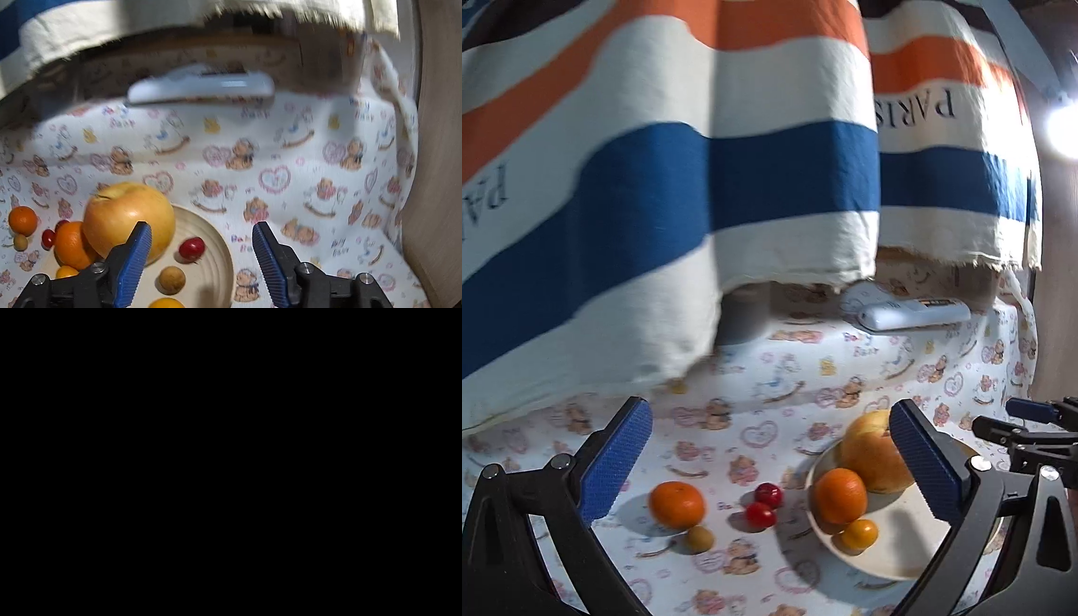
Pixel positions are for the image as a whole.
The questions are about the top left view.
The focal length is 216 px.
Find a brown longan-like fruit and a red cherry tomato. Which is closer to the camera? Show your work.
Brown longan-like fruit: pixel (170, 279), depth ≈ 16.1 cm
Red cherry tomato: pixel (191, 247), depth ≈ 18.9 cm
Depths: 16.1 < 18.9
Closer to the camera: brown longan-like fruit
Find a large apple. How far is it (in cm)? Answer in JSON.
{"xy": [128, 217], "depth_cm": 16.1}
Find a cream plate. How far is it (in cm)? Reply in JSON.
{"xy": [220, 284], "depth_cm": 16.7}
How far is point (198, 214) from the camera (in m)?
0.223
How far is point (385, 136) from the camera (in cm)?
18.6
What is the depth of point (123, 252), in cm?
8.4
